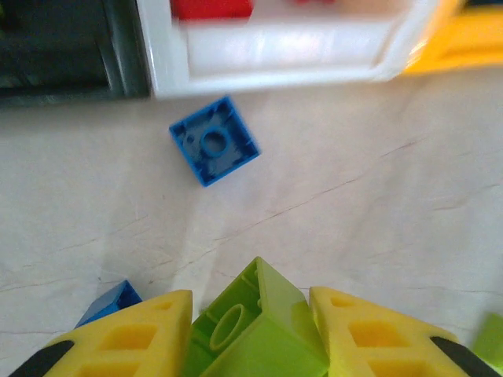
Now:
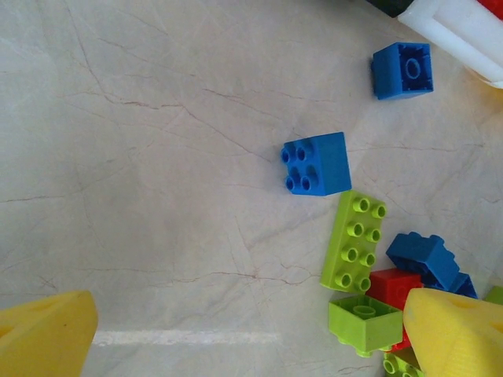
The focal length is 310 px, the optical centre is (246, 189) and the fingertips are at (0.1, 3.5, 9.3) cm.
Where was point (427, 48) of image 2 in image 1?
[227, 101]
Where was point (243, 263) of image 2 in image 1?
out of view
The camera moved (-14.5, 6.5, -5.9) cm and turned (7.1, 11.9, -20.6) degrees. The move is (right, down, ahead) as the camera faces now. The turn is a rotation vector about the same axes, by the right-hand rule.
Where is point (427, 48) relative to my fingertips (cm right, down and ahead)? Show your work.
Match in image 1: (227, 101)
Lens distortion: small
With the camera's turn undone = (227, 101) rotated by (-7.1, -11.9, 20.6) degrees = (189, 127)
Shift in x = 189 - 427 = -238 px
Pixels from centre = 189 - 246 = -57 px
Depth = (focal length * move right - pixels from centre * move ahead) / shift = (310 * (-14.5) - (-57) * (-5.9)) / (-238) = (-4495 - 336.3) / (-238) = -4831.3 / (-238) = 20.3 cm
Right of the camera ~ 12.0 cm
Down from the camera ~ -9.4 cm
From the fingertips = (right, down, depth) - fingertips = (12.0, -9.4, 20.3) - (0.1, 3.5, 9.3) = (11.9, -12.9, 11.0) cm
Is that point where the fingertips would close? no
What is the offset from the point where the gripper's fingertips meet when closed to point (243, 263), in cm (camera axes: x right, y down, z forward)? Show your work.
Match in image 1: out of view, so can't triangulate
Depth ~ 17.6 cm
Right of the camera = (x - centre x) * depth / focal length = (243 - 246) * 17.6 / 310 = -0.2 cm
Down from the camera = (y - centre y) * depth / focal length = (263 - 189) * 17.6 / 310 = 4.2 cm
From the fingertips = (right, down, depth) - fingertips = (-0.2, 4.2, 17.6) - (0.1, 3.5, 9.3) = (-0.3, 0.7, 8.3) cm
Is that point where the fingertips would close? no
